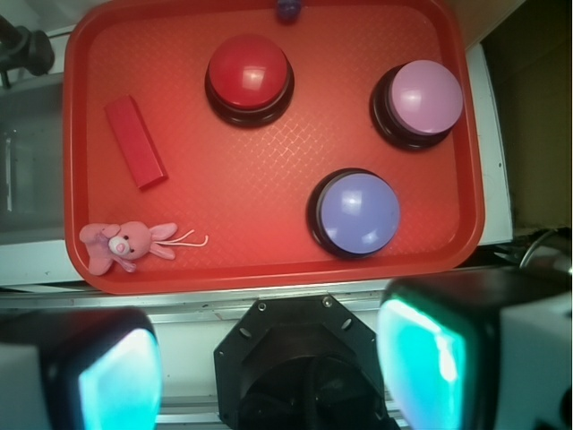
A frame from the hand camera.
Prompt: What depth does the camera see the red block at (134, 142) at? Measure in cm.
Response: 27.9

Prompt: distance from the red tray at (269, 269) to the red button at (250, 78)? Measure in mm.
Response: 176

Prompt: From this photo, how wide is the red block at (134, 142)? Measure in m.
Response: 0.030

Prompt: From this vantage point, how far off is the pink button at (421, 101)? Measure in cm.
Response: 26.6

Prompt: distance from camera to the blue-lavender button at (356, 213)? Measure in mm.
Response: 255

